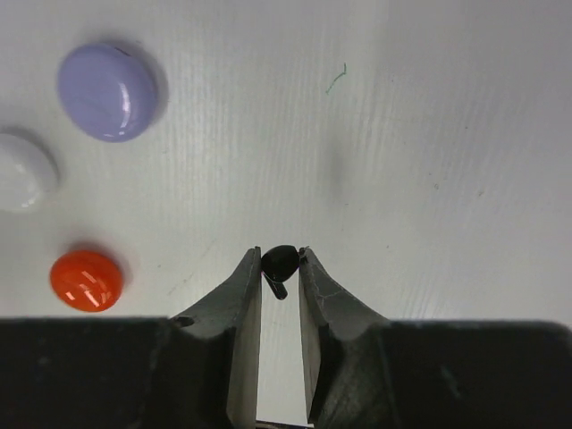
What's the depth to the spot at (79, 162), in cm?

21.2

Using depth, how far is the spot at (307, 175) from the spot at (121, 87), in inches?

4.2

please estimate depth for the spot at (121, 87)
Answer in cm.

17.1

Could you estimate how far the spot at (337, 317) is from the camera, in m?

0.077

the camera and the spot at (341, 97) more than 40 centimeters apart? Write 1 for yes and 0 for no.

0

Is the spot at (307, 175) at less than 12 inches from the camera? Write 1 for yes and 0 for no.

1

